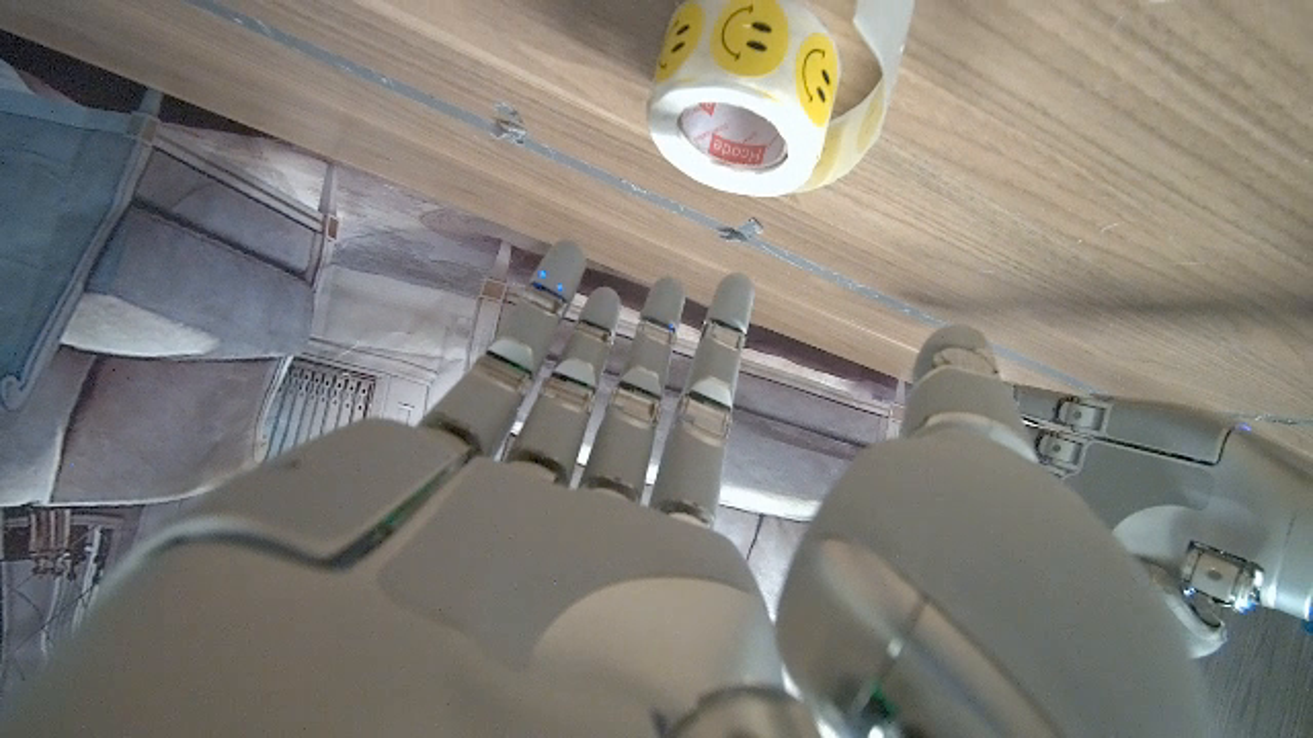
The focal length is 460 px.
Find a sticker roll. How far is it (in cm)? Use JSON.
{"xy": [770, 93], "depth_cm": 14.0}
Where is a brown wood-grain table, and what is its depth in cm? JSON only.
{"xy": [1067, 206], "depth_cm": 19.7}
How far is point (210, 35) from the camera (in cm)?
29.6
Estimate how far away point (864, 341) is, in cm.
54.5
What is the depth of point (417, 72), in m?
0.260
